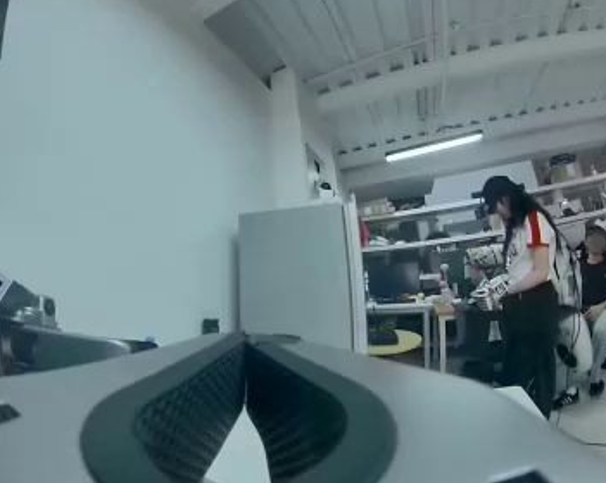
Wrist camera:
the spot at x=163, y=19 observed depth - 92cm
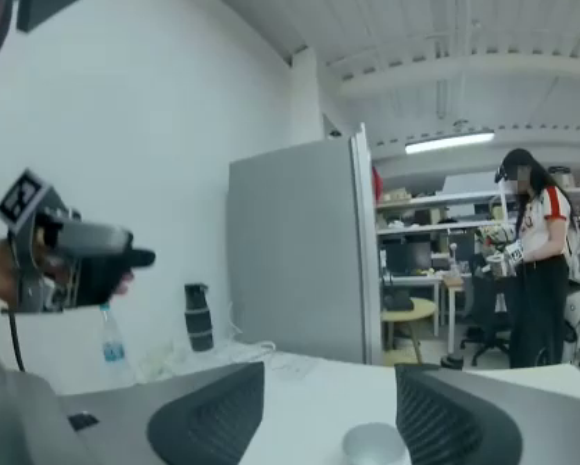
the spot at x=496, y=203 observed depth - 223cm
